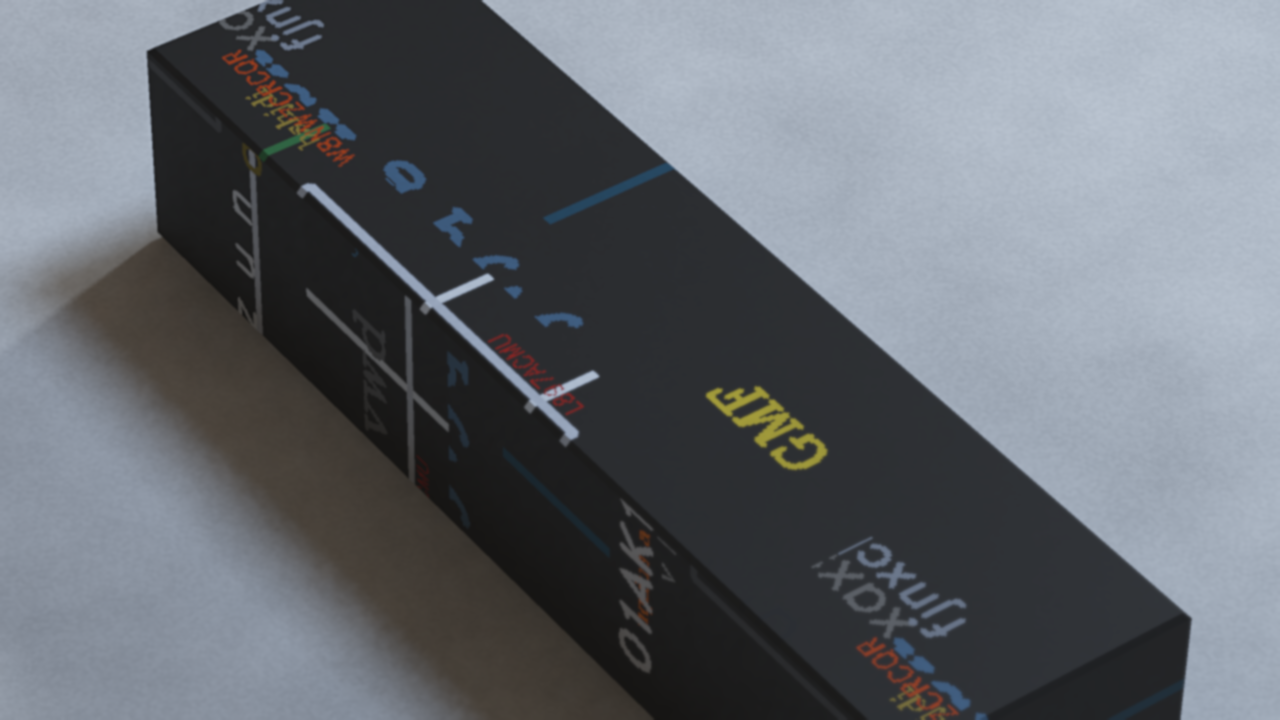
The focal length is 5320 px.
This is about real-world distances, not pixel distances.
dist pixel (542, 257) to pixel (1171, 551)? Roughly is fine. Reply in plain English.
It comes to 94 millimeters.
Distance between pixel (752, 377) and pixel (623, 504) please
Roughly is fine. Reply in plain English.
I get 29 millimeters.
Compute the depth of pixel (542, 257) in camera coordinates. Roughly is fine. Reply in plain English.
About 707 millimeters from the camera.
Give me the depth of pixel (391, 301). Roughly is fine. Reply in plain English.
It's about 707 millimeters away.
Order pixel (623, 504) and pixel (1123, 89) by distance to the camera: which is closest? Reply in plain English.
Looks like pixel (623, 504).
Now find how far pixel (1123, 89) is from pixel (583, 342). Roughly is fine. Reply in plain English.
Roughly 132 millimeters in a straight line.
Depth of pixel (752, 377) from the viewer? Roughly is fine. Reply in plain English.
Somewhere near 690 millimeters.
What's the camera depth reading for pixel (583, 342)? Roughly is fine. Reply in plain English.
Roughly 694 millimeters from the viewpoint.
